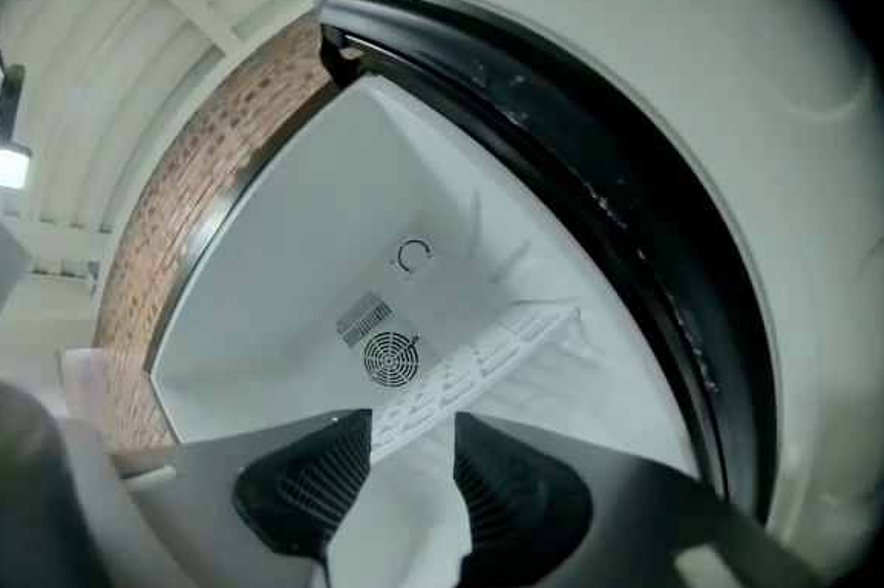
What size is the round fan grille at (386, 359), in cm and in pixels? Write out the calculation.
Actual size ≈ 8.1 cm
Endpoints: (363, 359), (419, 359)
Size in pixels = 419 - 363 = 56 px
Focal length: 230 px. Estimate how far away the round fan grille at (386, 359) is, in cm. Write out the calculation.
Distance = focal length · actual size / size in pixels = 230 · 8.1 / 56 = 33.3 cm
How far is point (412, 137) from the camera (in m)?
0.136
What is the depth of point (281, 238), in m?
0.185
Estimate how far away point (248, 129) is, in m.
0.576
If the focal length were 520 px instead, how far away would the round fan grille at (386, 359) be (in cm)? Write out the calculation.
Distance = focal length · actual size / size in pixels = 520 · 8.1 / 56 = 75.2 cm
